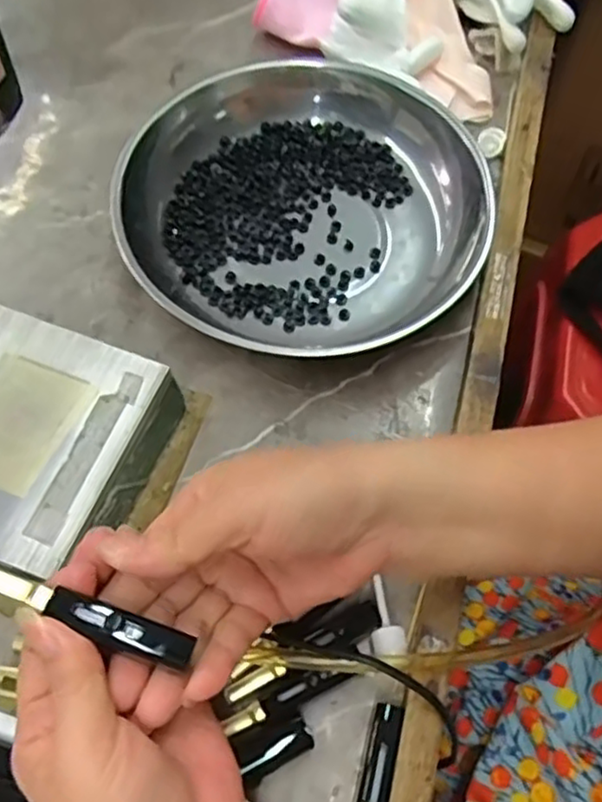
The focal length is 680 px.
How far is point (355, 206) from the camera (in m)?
0.394
